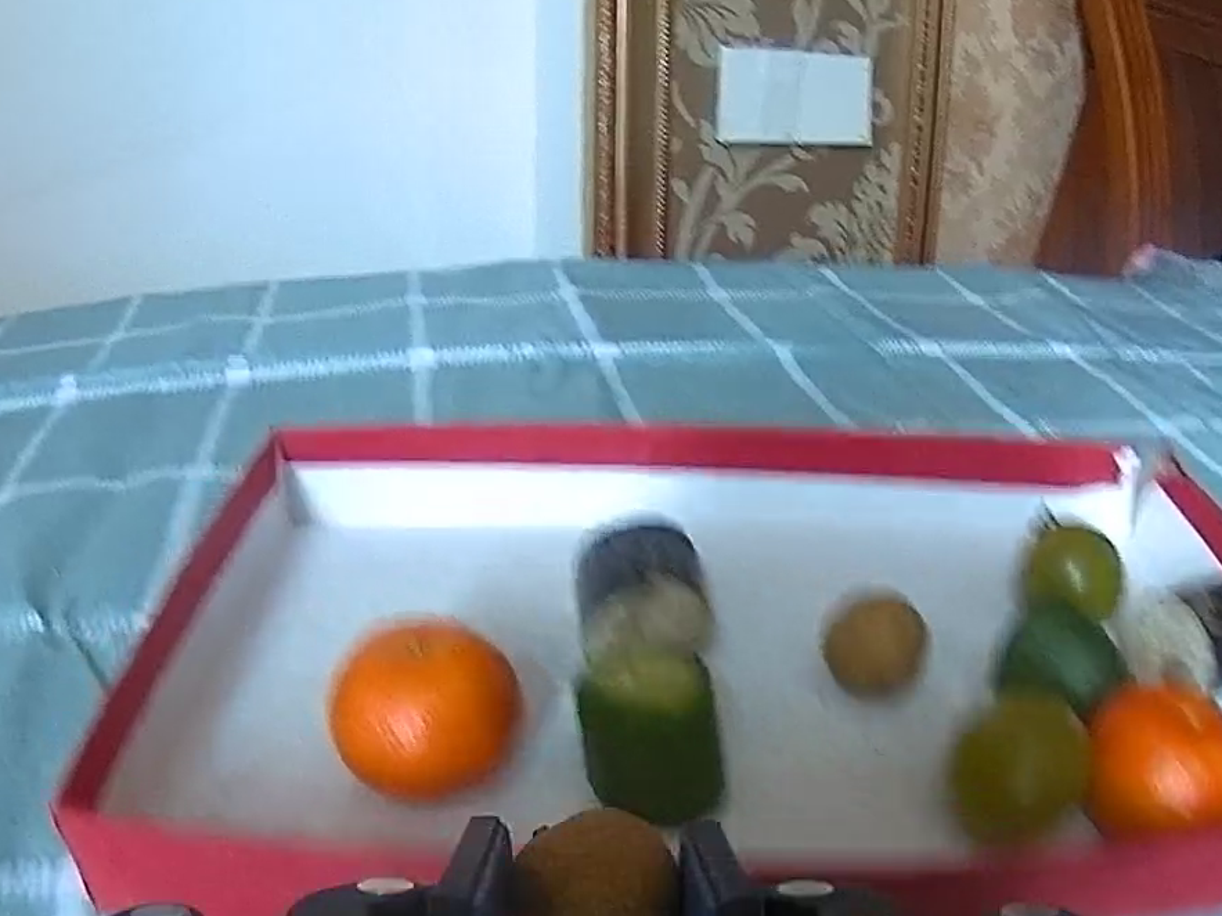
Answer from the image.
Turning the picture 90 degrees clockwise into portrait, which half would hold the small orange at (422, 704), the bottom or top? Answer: top
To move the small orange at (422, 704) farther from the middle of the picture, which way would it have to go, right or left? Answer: left
